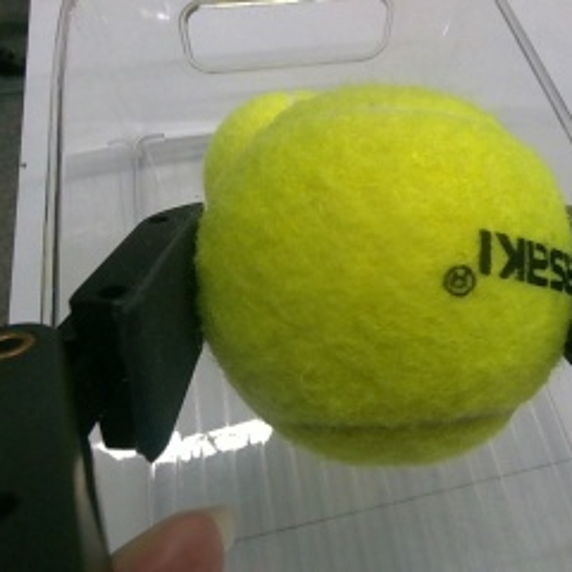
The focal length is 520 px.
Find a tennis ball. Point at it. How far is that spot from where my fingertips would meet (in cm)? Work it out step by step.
Where the fingertips would meet: at (368, 263), depth: about 10.8 cm
Tennis ball: at (384, 256), depth: about 7.7 cm
Forward = object depth - fingertip depth = 7.7 - 10.8 = -3.1 cm
Right of the fingertips: about 0.1 cm
Down from the fingertips: about 0.0 cm
Straight-line distance = sqrt(forward^2 + right^2 + down^2) = sqrt((-3.1)^2 + 0.1^2 + 0.0^2) = 3.1 cm
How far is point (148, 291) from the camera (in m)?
0.078
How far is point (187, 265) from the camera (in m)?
0.095
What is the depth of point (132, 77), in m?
0.217
